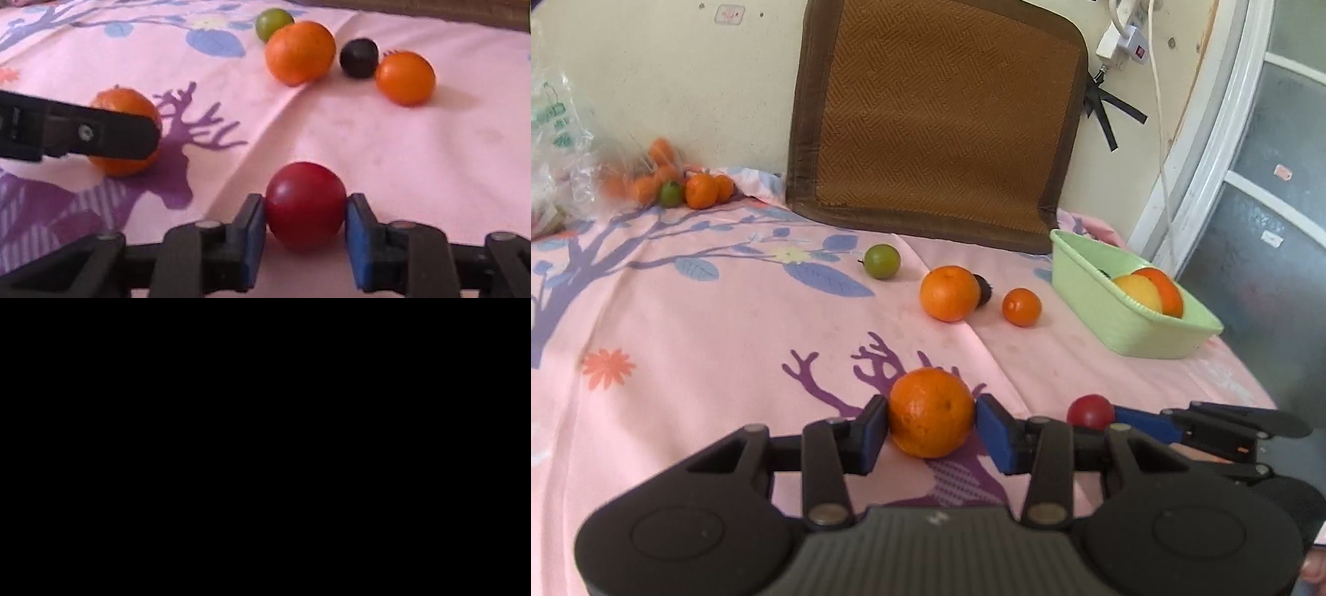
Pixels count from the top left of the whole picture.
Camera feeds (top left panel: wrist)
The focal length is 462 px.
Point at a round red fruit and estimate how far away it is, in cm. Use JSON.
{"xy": [305, 205], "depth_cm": 13.1}
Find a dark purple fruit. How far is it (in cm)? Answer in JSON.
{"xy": [359, 58], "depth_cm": 26.5}
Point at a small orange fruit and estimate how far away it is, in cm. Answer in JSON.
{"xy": [405, 78], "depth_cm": 23.4}
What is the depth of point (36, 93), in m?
0.262
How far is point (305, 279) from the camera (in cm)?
14.1
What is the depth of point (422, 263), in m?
0.079
